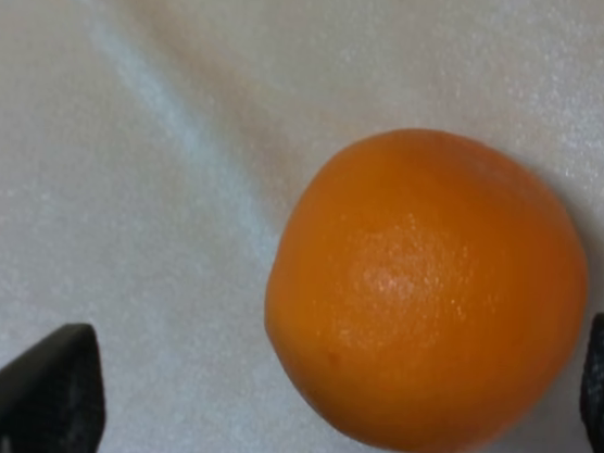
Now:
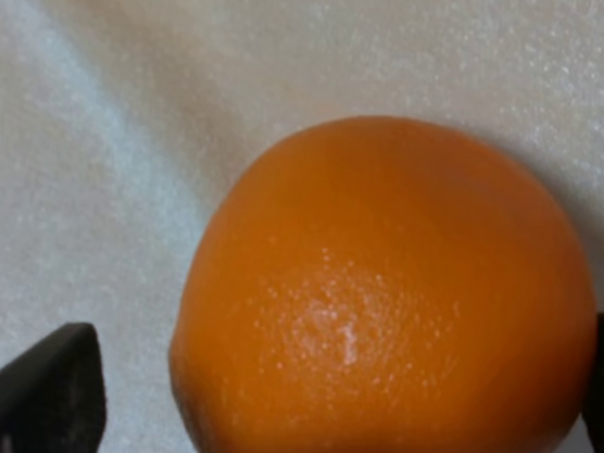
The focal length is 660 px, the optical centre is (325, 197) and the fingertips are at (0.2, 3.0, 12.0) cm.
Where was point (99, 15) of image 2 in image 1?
[183, 61]
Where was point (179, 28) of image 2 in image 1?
[241, 70]
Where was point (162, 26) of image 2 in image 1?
[228, 69]
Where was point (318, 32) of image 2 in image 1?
[347, 70]
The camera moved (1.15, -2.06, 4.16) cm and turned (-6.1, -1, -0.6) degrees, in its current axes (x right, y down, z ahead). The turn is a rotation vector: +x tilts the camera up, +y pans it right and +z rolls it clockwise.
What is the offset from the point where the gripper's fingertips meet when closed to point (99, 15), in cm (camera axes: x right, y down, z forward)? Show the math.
Match in image 1: (183, 61)
Lens distortion: small
Without the rotation = (183, 61) rotated by (6.1, 1, 0.6) degrees = (193, -15)
Parallax in x = 193 - 99 = 94 px
Pixels from centre = 193 - 325 = -132 px
Depth = (focal length × move right - pixels from centre × move ahead) / parallax = (660 × 1.15 - (-132) × 4.16) / 94 = (759 - (-549.12)) / 94 = 1308.12 / 94 = 13.9 cm
Right of the camera = (x - centre x) × depth / focal length = (99 - 325) × 13.9 / 660 = -4.8 cm
Down from the camera = (y - centre y) × depth / focal length = (15 - 197) × 13.9 / 660 = -3.8 cm
Offset = (right, down, depth) - fingertips = (-4.8, -3.8, 13.9) - (0.2, 3.0, 12.0) = (-5.0, -6.8, 1.9) cm
Between the fingers? no
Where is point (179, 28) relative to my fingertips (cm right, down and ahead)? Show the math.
Match in image 1: (241, 70)
Lens distortion: small
Without the rotation = (241, 70) rotated by (6.1, 1, 0.6) degrees = (252, -5)
Parallax in x = 252 - 179 = 73 px
Pixels from centre = 252 - 325 = -73 px
Depth = (focal length × move right - pixels from centre × move ahead) / parallax = (660 × 1.15 - (-73) × 4.16) / 73 = (759 - (-303.68)) / 73 = 1062.68 / 73 = 14.6 cm
Right of the camera = (x - centre x) × depth / focal length = (179 - 325) × 14.6 / 660 = -3.2 cm
Down from the camera = (y - centre y) × depth / focal length = (28 - 197) × 14.6 / 660 = -3.7 cm
Offset = (right, down, depth) - fingertips = (-3.2, -3.7, 14.6) - (0.2, 3.0, 12.0) = (-3.4, -6.7, 2.6) cm
Between the fingers? no
